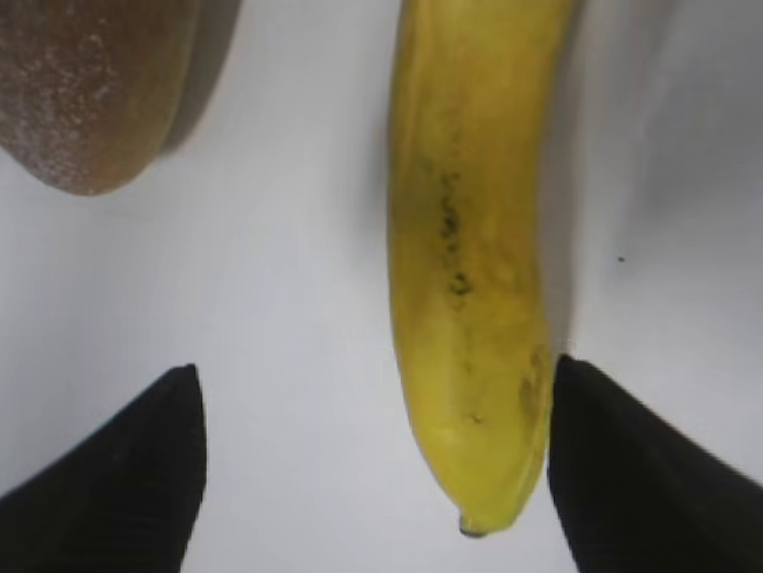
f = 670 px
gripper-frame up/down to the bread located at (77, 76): up: 5.1 cm
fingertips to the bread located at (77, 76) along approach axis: 5.0 cm
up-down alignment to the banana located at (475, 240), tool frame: up: 2.1 cm
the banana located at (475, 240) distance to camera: 13.9 cm
